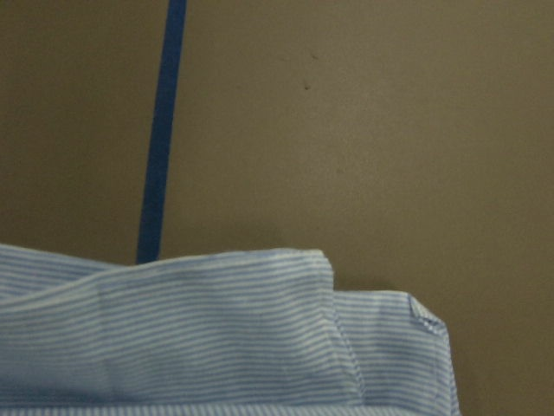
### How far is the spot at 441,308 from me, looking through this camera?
18.7 cm.

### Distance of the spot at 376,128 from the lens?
21.6 cm.

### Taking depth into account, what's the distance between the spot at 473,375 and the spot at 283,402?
8.6 cm.

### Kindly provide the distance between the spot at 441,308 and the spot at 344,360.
5.5 cm.

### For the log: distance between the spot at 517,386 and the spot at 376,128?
13.9 cm.

